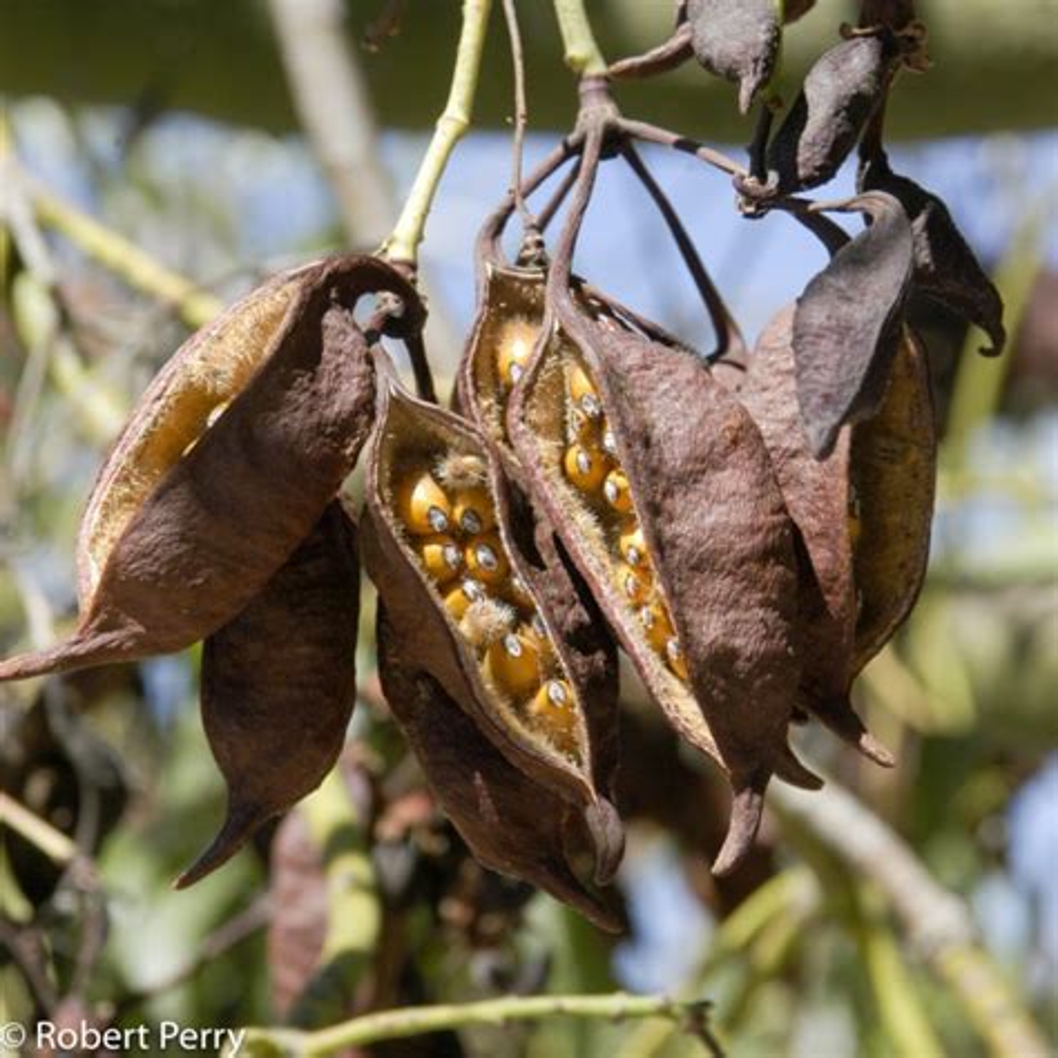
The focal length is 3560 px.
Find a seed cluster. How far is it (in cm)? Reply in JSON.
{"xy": [617, 514], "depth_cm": 46.8}
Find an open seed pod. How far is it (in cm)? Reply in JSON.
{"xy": [670, 530], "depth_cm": 45.0}
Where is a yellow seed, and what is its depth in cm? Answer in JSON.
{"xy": [554, 713], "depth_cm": 46.8}
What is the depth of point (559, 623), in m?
0.462
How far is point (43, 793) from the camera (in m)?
0.694
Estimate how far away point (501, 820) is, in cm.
47.5
